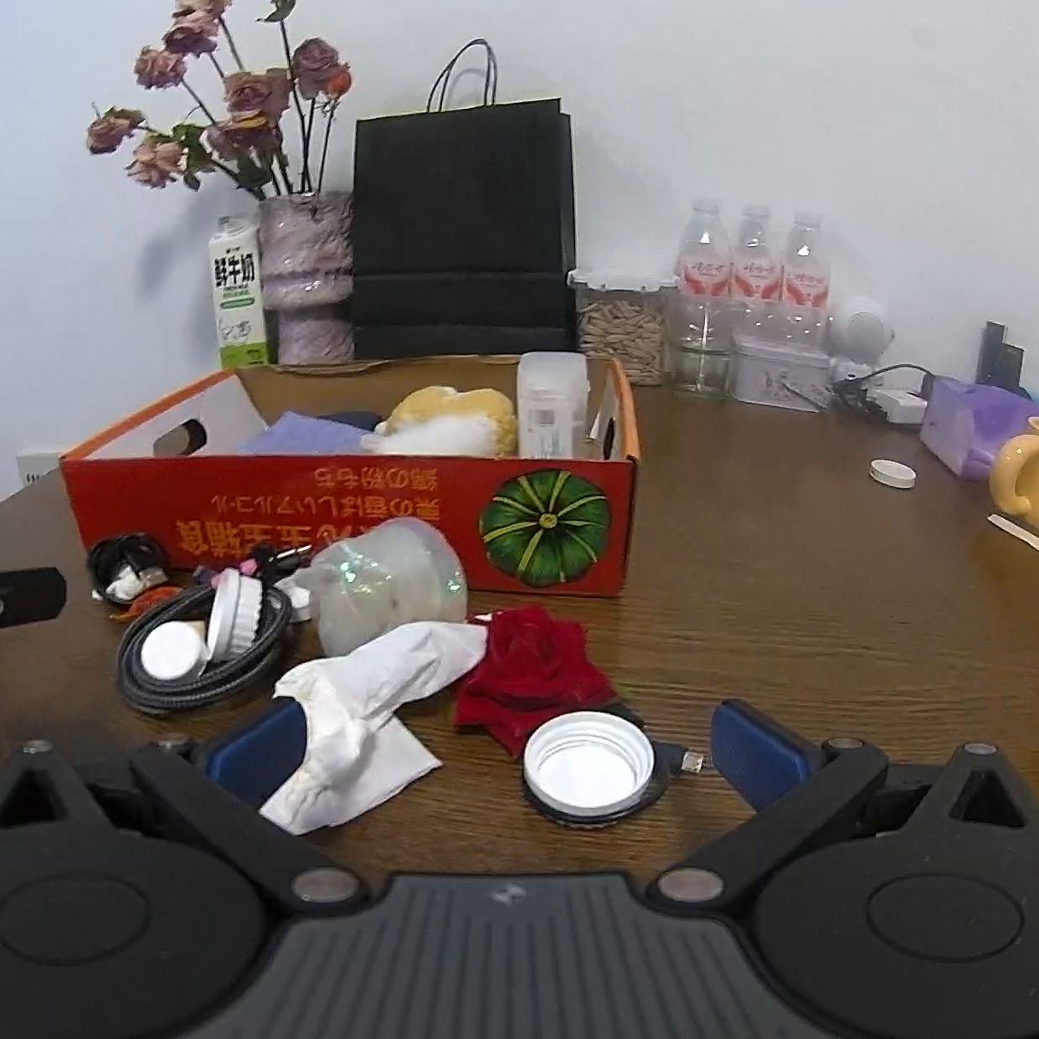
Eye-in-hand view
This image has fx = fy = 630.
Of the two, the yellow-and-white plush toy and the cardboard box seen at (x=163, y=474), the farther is the yellow-and-white plush toy.
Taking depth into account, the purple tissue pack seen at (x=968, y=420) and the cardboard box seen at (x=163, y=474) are 62 cm apart.
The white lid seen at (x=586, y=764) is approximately 4 cm in width.
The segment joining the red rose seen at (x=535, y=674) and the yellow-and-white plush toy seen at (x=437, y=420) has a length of 22 cm.
